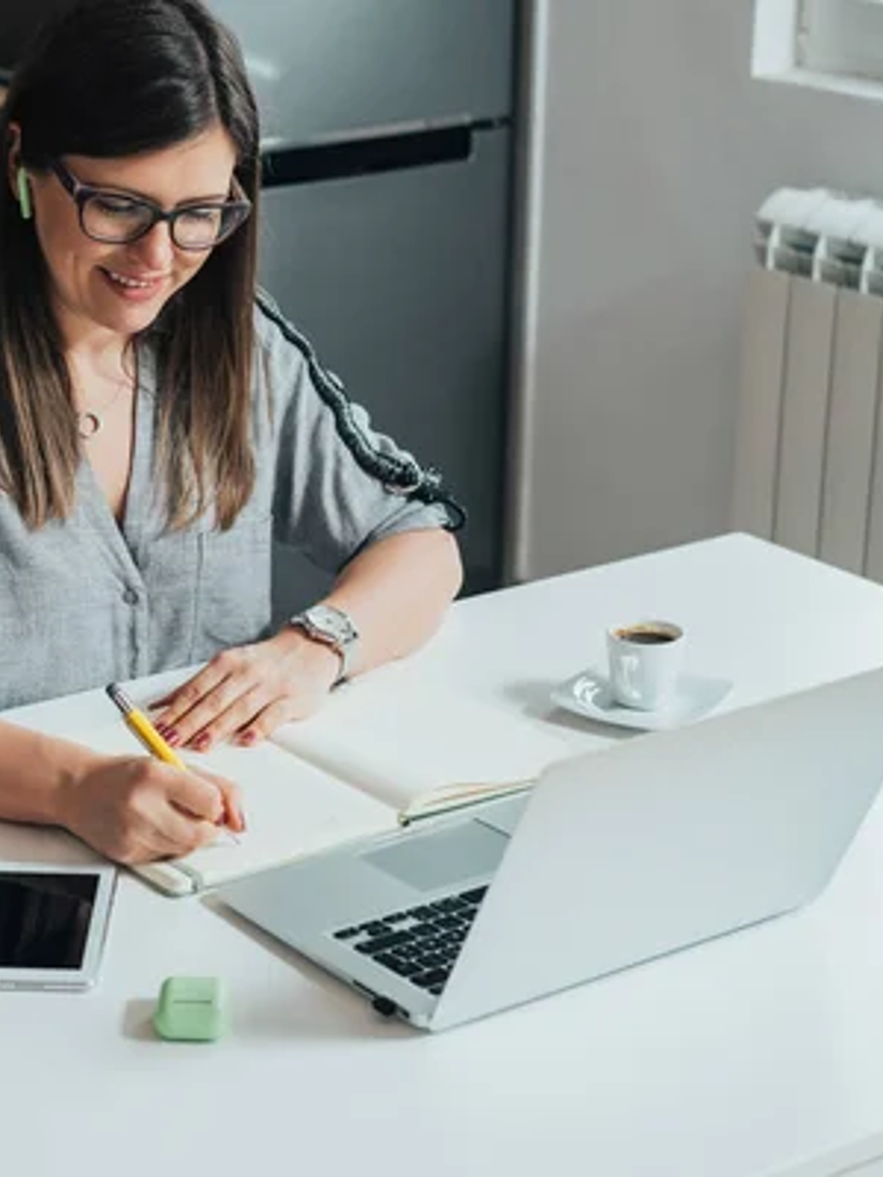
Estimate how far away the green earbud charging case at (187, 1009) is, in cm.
158.9
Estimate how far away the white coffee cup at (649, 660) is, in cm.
207.2
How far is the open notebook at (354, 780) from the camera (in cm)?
198.7
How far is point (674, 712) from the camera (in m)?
2.092
